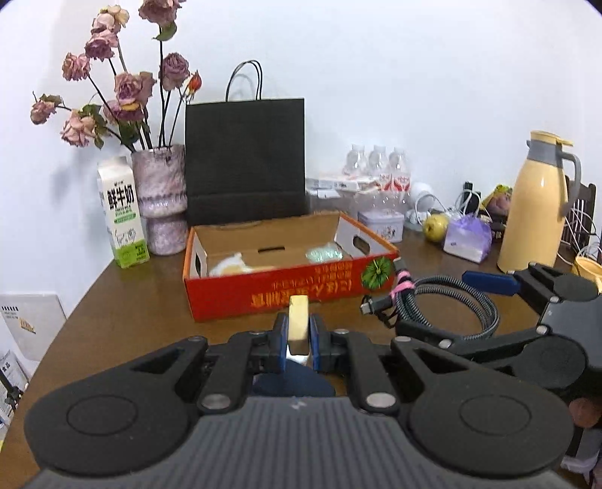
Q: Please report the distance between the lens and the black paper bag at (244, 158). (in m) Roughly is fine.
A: Maybe 0.54 m.
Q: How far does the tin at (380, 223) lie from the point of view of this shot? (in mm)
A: That's 626 mm.
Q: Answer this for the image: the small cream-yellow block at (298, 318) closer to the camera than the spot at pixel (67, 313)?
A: Yes.
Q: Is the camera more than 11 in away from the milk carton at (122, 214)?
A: Yes.
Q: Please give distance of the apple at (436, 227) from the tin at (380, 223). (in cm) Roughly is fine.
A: I get 14 cm.
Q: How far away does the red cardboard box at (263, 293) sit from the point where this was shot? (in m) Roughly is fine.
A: Looks like 0.38 m.
